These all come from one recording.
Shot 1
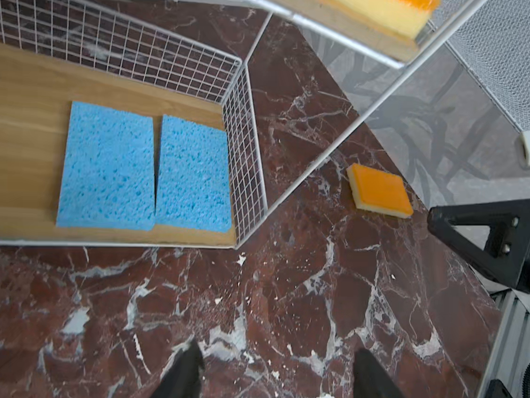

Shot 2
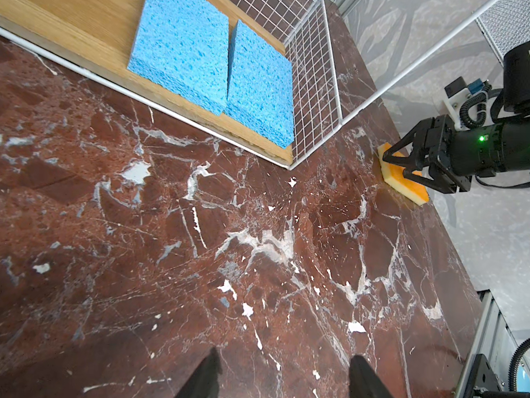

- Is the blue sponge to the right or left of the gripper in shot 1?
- Left.
